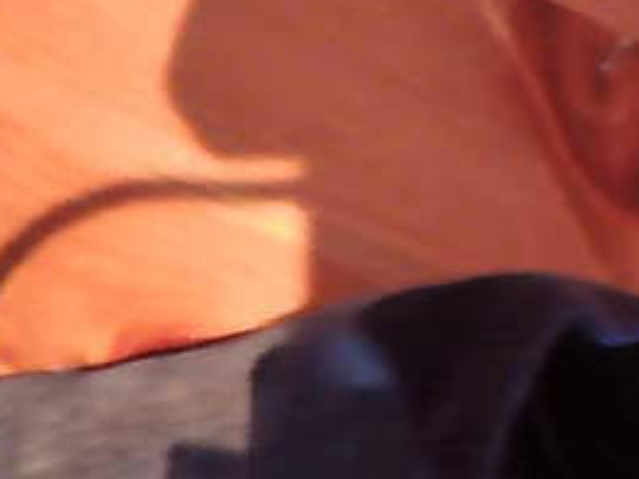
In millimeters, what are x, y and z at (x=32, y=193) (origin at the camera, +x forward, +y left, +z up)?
(197, 47, 7)

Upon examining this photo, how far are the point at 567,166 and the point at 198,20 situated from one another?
6.5 centimetres

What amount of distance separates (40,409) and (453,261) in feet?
0.24

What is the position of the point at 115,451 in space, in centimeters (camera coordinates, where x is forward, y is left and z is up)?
(18.4, 3.3, -3.4)

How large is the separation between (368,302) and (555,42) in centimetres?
5.1

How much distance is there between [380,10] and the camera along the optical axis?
7.16 inches

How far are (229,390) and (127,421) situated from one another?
18 mm

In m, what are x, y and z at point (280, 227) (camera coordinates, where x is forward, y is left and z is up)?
(0.185, 0.006, 0.002)

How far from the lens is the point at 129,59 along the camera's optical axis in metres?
0.19

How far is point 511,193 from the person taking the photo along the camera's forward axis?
175 mm

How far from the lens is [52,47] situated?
0.20 m

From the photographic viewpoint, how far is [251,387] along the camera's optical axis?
0.585 feet

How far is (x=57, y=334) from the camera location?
0.640ft

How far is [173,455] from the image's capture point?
180 millimetres

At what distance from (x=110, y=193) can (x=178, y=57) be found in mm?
25

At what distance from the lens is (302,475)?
0.17 metres

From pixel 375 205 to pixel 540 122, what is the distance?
0.097 feet

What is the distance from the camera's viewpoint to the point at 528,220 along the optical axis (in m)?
0.17
